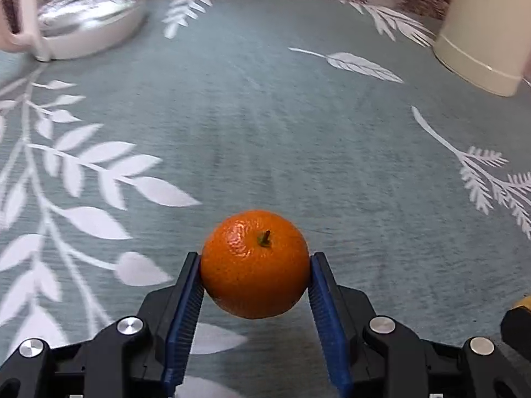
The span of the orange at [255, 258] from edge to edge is 0.037 metres.
